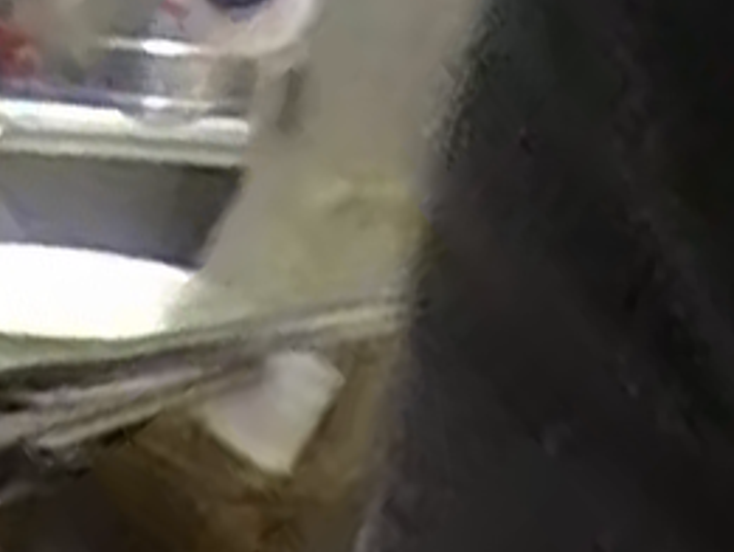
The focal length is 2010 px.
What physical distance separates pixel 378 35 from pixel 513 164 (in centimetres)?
82.6

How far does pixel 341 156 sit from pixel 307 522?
199 mm

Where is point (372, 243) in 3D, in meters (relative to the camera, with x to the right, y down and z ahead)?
(0.003, -0.017, 1.061)

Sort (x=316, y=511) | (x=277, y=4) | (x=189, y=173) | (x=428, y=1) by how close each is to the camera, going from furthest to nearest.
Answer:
1. (x=189, y=173)
2. (x=428, y=1)
3. (x=316, y=511)
4. (x=277, y=4)

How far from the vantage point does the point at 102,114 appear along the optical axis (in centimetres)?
276.8

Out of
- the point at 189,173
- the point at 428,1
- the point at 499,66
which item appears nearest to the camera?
the point at 499,66

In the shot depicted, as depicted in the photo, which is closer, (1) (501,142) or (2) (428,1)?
(1) (501,142)

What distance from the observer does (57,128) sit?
2572 millimetres

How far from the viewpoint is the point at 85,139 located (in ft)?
8.60

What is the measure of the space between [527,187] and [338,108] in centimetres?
81.6

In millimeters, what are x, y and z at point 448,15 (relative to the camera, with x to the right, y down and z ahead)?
(47, -148, 1144)

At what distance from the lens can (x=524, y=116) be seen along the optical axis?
28.4 centimetres

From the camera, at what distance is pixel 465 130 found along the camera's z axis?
0.931 feet

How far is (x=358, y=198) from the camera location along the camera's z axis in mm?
1059

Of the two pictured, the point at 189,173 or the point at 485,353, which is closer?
the point at 485,353

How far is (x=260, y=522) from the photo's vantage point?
3.283 ft

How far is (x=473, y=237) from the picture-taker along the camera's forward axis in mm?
285

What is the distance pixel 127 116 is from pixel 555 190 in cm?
254.5

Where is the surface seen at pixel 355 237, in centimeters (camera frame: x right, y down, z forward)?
(-0.6, -2.0, 105.8)

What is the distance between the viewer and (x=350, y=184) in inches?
41.49

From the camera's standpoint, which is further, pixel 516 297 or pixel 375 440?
pixel 375 440

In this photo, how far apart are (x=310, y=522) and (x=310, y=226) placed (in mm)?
154
